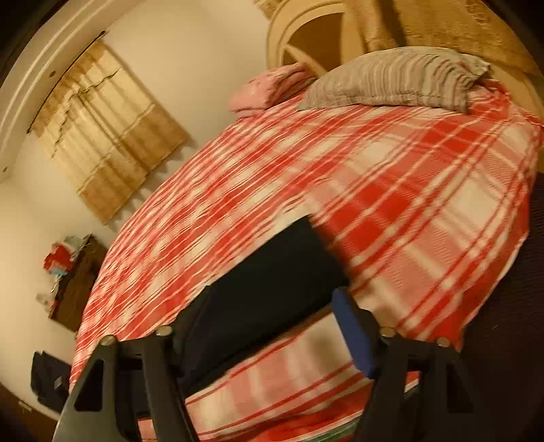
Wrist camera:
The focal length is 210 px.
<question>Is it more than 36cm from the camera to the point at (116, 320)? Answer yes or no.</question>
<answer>yes</answer>
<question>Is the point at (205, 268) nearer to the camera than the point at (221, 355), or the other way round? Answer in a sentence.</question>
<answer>Depth-wise, of the point at (221, 355) and the point at (205, 268), the nearer is the point at (221, 355).</answer>
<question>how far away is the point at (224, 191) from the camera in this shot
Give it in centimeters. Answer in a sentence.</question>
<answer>The range from the camera to the point at (224, 191) is 56.0cm.</answer>
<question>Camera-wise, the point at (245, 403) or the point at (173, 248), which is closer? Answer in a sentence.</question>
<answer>Between the point at (245, 403) and the point at (173, 248), the one more in the foreground is the point at (245, 403).</answer>
